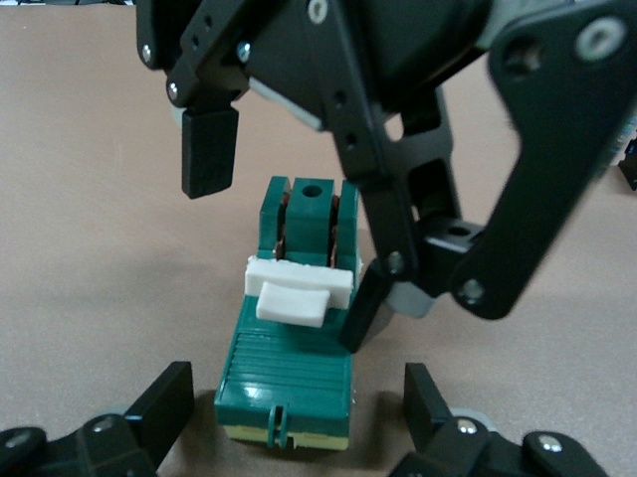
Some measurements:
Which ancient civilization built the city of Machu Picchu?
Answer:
The Inca
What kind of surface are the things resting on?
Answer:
A plain, brownish-tan flat surface
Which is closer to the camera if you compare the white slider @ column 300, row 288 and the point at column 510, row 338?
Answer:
The white slider @ column 300, row 288.
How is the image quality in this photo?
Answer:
The photo is slightly soft and grainy, but the main objects are easy to make out.
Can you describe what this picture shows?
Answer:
Black robotic gripper parts surround a green device with a white sliding piece, which sits on a plain surface.
